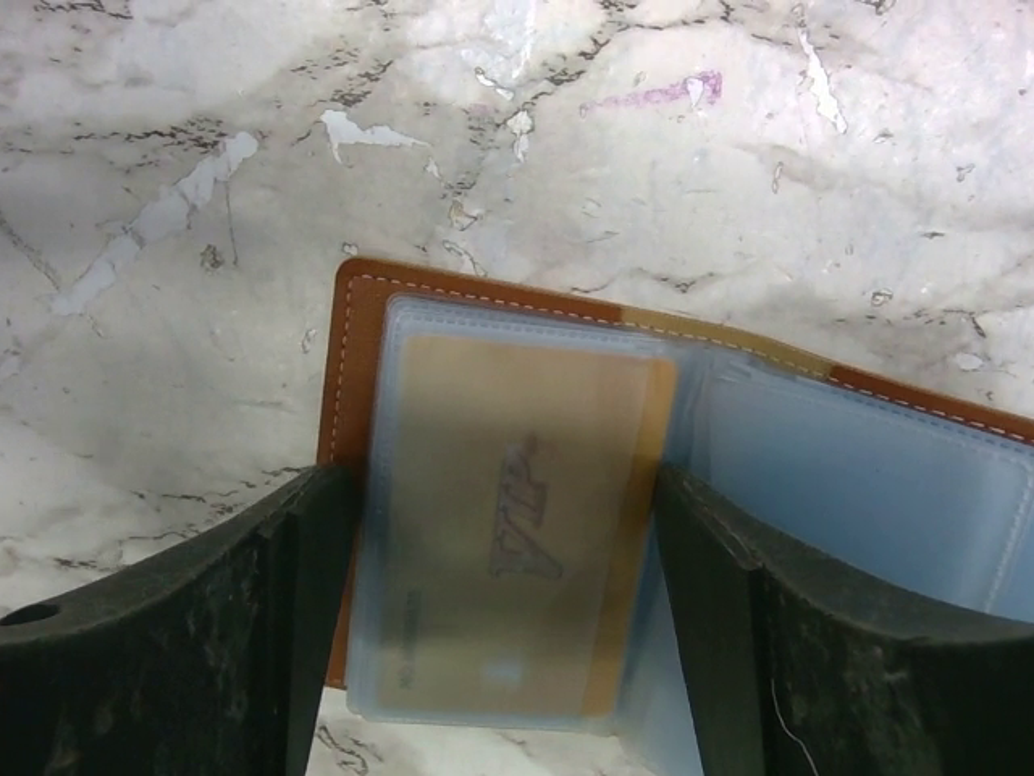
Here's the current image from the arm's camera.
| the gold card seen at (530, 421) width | 5.6cm |
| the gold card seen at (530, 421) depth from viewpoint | 14.4cm |
